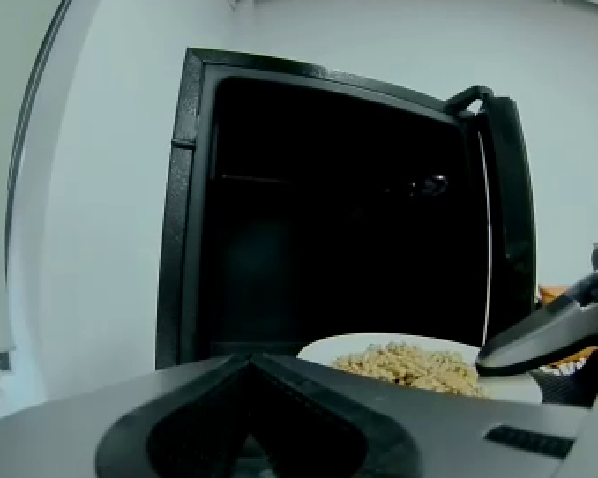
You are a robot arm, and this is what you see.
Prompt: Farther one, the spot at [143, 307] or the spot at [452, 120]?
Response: I'd go with the spot at [143, 307].

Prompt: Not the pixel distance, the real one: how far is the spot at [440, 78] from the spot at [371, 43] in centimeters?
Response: It comes to 45.1 cm.

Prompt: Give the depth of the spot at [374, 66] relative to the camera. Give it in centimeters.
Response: About 137.7 cm.

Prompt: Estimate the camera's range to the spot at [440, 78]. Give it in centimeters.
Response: I'd say 132.5 cm.

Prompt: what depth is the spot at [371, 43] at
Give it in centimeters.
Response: Roughly 138.7 cm.

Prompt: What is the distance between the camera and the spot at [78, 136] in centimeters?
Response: I'd estimate 55.0 cm.

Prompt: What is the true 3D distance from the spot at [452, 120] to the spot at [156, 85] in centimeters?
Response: About 101.3 cm.

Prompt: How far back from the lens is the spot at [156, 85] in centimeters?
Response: Its depth is about 83.9 cm.

